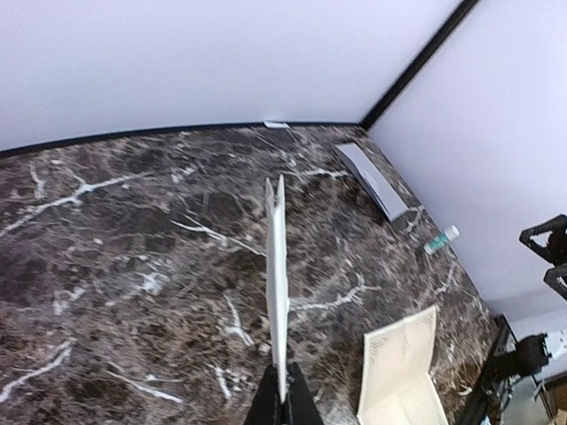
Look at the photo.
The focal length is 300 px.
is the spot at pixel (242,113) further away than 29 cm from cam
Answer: Yes.
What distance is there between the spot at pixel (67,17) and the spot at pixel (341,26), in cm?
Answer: 47.6 cm.
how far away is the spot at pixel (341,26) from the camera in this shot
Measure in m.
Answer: 0.509 m.
